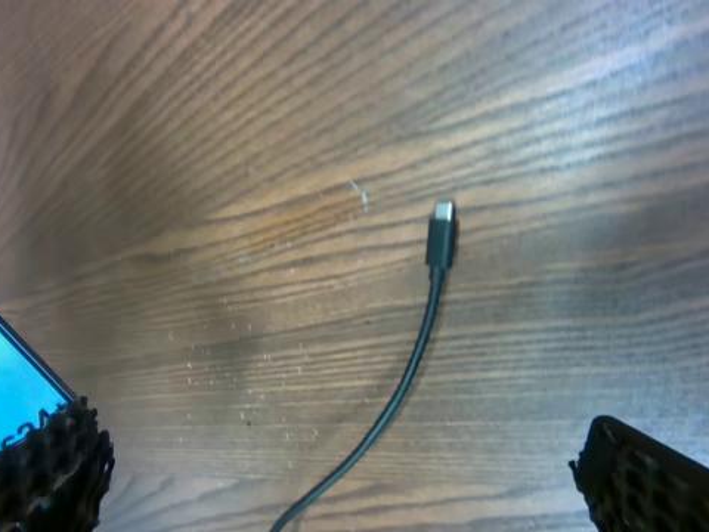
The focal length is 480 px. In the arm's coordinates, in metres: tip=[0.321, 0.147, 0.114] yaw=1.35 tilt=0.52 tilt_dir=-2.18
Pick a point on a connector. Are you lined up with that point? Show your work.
Connector: at (440, 238)
Where the gripper would land: (493, 287)
Error right in the picture: about -0.021 m
Error up in the picture: about 0.020 m
Picture right, in the arm's axes = (cos(yaw), sin(yaw)) = (cos(1.35), sin(1.35)) = (0.219, 0.976)
Picture up, in the arm's axes = (-sin(yaw), cos(yaw)) = (-0.976, 0.219)
Move = error right * picture right + error up * picture up = -0.021 * (0.219, 0.976) + 0.020 * (-0.976, 0.219) = (-0.024, -0.016) m
Goal = tip + move = (0.321, 0.147) + (-0.024, -0.016) = (0.297, 0.131) m
Length of the move = sqrt((-0.024)^2 + (-0.016)^2) = 0.029 m
Lined up (within 0.02 m)? 0.029 >= 0.02, so no
